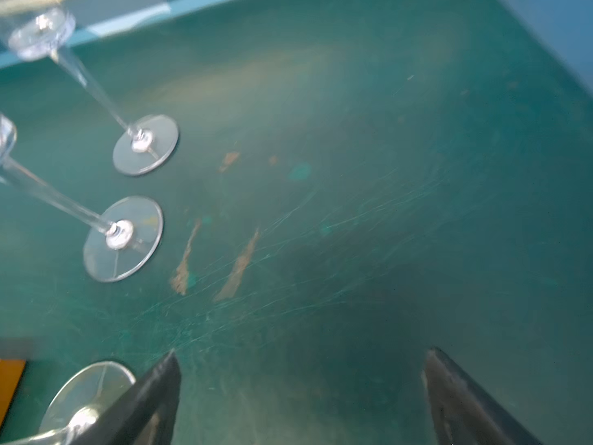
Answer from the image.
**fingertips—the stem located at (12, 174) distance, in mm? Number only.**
177

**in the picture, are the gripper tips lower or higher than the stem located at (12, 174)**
lower

